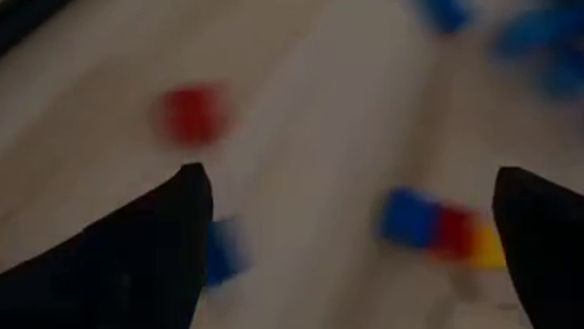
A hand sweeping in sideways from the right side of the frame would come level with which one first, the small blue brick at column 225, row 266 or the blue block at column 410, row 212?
The blue block
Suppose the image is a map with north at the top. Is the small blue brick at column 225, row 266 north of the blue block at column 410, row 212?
No
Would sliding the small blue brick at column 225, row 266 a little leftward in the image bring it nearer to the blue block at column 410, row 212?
No
